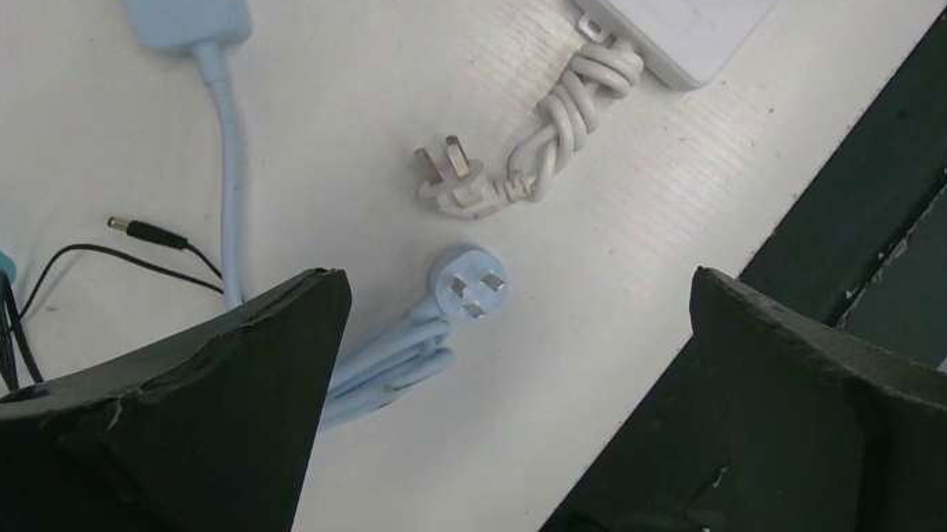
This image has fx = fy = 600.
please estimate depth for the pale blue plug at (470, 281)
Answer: about 28.2 centimeters
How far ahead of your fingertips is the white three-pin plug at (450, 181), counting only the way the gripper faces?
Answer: about 10.6 centimeters
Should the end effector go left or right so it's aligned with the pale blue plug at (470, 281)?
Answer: left
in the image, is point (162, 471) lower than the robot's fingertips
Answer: yes
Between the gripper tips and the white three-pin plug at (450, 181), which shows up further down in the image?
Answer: the gripper tips
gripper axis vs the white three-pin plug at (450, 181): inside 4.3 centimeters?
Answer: no
